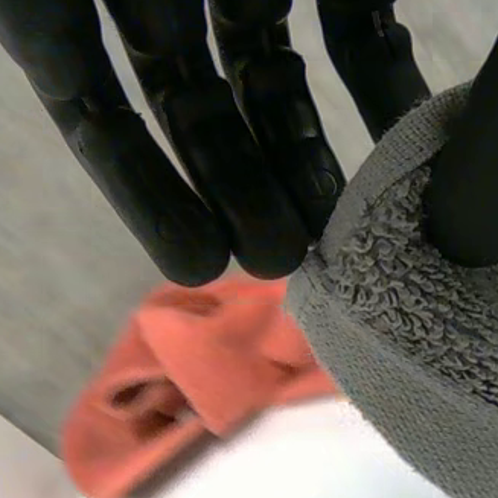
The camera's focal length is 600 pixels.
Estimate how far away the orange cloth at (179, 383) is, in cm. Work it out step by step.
Actual size ≈ 11.1 cm
Edge pixels: (140, 306), (205, 434)
Apparent size = √((205 − 140)² + (434 − 306)²) = 144 px
Depth = focal length × actual size ÷ apparent size = 600 × 11.1 ÷ 144 = 46.2 cm
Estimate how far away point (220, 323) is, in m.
0.448
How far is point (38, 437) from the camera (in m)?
0.613
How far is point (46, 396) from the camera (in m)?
0.608
